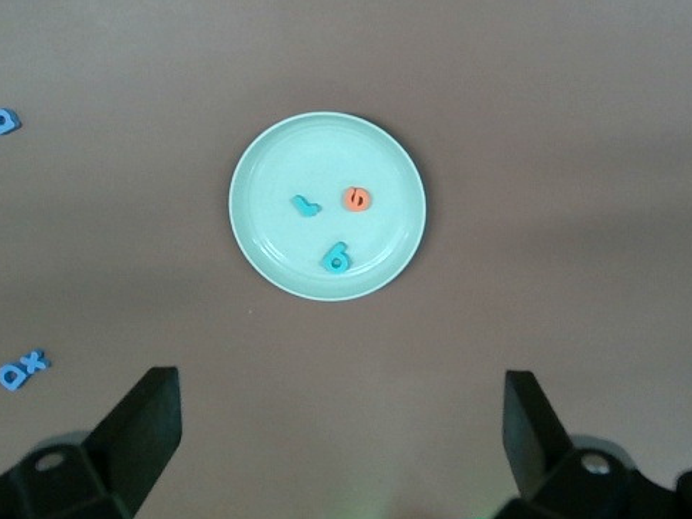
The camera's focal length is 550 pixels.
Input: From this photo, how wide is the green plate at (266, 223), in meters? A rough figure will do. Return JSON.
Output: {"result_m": 0.20}
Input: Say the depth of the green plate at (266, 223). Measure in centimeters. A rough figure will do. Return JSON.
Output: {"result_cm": 58}
